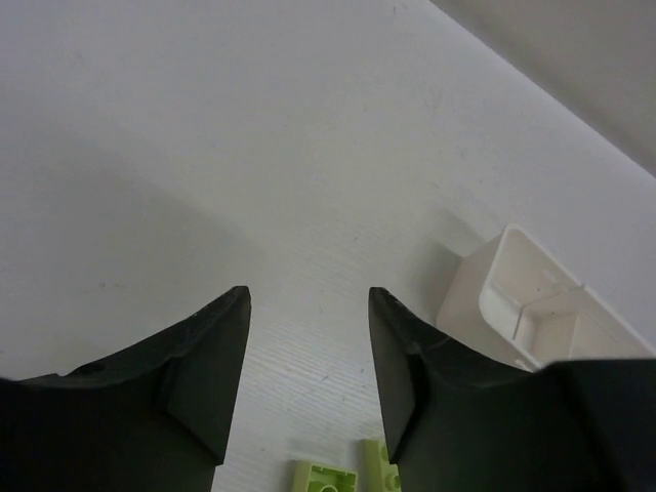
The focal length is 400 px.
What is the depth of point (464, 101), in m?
0.46
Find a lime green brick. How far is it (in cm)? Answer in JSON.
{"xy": [313, 477], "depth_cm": 22.6}
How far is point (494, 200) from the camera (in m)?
0.42
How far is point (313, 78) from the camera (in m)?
0.36
